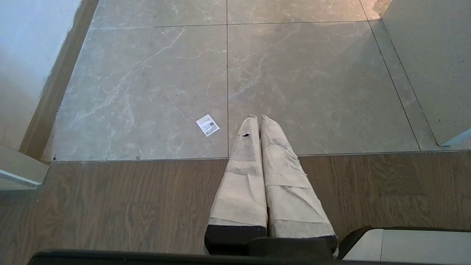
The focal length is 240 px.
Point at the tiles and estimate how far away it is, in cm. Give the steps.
Pixel: (154, 91)
Opposite edges: (65, 94), (226, 91)
Size in the image = √((226 − 65)² + (94 − 91)²) = 161 px
Physical size ≈ 58.2 cm
Depth = focal length × physical size ÷ size in the image = 240 × 58.2 ÷ 161 = 86.8 cm
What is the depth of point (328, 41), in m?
0.972
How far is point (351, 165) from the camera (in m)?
0.736
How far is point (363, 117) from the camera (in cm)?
80.9
